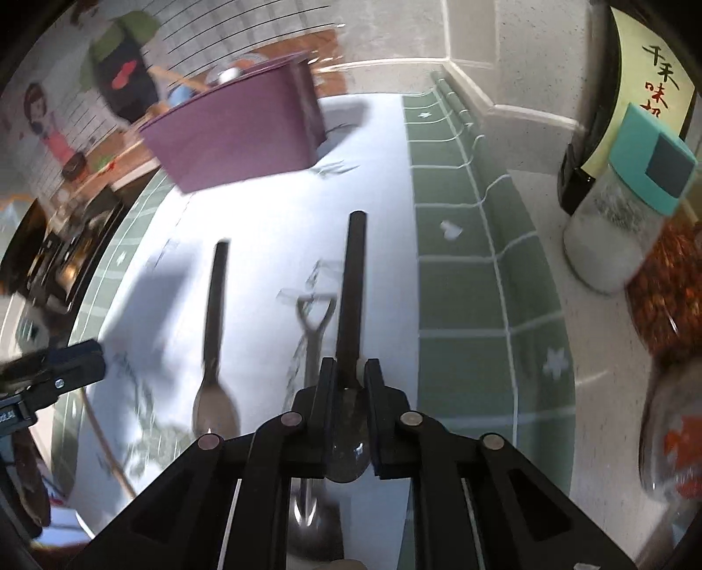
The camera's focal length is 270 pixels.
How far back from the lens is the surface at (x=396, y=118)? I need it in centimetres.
The depth is 25.8 cm.
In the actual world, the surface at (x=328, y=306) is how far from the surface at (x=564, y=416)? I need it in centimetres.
My estimate is 14.0 cm.
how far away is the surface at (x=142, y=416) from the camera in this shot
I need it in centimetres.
Roughly 13.9 cm.
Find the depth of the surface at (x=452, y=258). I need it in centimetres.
About 15.5 cm.
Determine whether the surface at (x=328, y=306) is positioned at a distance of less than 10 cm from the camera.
no
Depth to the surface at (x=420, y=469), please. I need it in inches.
Depth: 2.4 in.
